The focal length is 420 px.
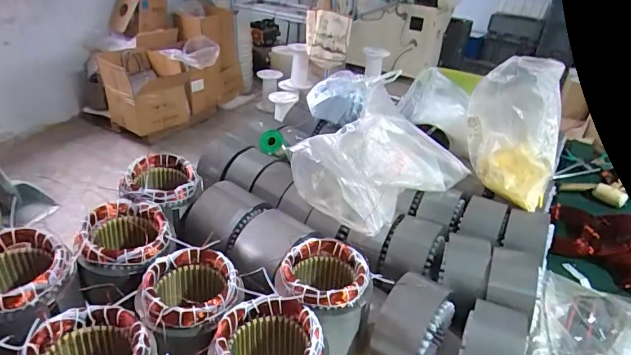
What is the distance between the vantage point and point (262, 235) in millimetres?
794

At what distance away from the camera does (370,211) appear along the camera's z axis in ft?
2.397

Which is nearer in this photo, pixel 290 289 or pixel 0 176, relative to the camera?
pixel 290 289

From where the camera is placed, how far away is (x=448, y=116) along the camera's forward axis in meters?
1.102

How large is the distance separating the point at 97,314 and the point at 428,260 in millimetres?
544

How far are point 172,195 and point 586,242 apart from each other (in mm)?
938

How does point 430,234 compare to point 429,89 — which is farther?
point 429,89

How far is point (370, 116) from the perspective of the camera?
848 millimetres

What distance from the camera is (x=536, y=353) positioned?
699mm

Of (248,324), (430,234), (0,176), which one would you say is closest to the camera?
(248,324)

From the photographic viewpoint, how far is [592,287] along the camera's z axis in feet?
2.827

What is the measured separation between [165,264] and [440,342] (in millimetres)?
468

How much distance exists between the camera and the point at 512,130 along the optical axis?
93.2 cm

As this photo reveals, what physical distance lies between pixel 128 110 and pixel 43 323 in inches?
94.30

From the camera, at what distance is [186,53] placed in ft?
8.624

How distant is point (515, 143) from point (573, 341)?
15.84 inches

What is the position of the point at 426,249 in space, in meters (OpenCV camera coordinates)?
(0.204, 0.133, 0.771)

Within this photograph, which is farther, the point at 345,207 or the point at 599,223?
the point at 599,223

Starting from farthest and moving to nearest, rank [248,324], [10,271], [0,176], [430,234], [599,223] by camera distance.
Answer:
[0,176] > [599,223] > [430,234] > [10,271] > [248,324]

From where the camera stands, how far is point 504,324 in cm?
60.7

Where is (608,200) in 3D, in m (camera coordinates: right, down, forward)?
(0.826, 0.066, 1.183)

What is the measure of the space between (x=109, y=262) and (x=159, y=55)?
7.255ft

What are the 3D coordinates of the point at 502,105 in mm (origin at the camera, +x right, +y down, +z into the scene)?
(411, -159, 921)
